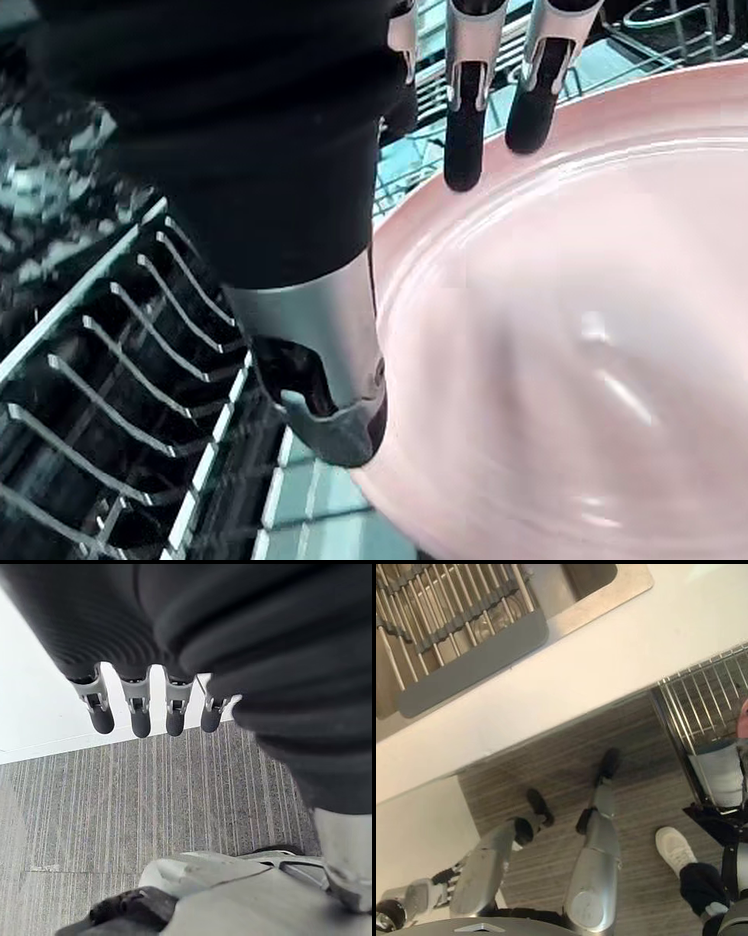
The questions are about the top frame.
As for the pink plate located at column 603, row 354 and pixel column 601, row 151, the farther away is pixel column 601, row 151.
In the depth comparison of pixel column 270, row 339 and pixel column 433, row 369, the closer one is pixel column 270, row 339.
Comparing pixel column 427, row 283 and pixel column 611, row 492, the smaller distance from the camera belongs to pixel column 611, row 492.
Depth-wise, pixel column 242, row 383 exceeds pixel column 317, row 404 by 0.219 m.
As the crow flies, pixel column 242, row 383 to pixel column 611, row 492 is 0.235 m.
